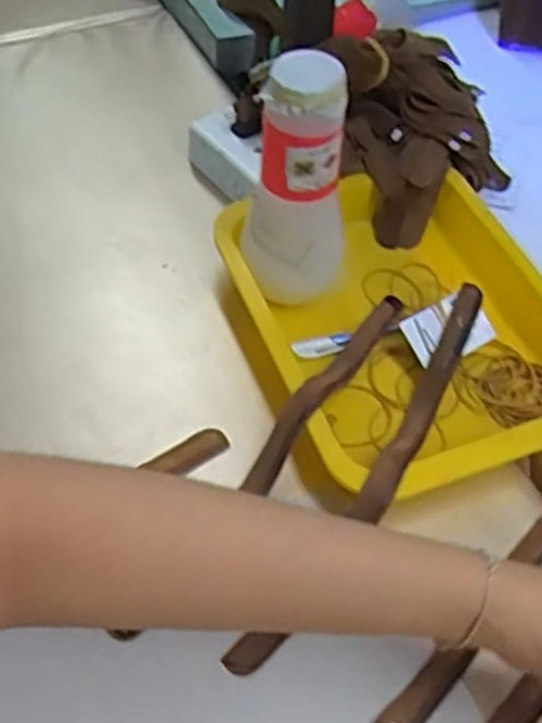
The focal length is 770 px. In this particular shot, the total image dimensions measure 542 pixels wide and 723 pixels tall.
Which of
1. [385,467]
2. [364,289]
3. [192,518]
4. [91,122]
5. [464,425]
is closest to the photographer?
[192,518]

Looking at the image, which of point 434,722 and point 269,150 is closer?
point 434,722

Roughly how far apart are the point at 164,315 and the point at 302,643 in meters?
0.248

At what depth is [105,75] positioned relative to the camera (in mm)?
716

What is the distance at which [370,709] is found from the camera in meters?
0.394

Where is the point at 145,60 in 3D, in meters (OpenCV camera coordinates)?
(-0.119, -0.285, 0.728)

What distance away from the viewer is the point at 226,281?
1.850ft

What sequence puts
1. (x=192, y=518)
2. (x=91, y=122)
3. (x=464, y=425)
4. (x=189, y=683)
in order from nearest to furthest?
(x=192, y=518)
(x=189, y=683)
(x=464, y=425)
(x=91, y=122)

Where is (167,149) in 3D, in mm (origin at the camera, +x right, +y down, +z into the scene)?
(-88, -180, 652)

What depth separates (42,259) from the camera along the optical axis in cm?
58.0

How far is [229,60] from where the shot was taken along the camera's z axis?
2.343ft

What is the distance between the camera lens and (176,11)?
30.30 inches

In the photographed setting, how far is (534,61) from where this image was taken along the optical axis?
771 millimetres

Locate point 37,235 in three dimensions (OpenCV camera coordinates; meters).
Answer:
(-0.184, -0.099, 0.597)

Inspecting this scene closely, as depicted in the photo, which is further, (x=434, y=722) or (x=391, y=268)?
(x=391, y=268)

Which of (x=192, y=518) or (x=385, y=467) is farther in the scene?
(x=385, y=467)

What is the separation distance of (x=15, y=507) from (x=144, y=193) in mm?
396

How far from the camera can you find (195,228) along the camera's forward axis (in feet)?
1.978

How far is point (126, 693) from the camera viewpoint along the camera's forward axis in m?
0.386

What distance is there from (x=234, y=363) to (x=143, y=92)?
1.027 ft

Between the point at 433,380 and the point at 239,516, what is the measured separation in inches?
9.32

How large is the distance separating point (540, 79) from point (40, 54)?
0.479 m

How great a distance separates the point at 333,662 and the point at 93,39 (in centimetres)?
61.8
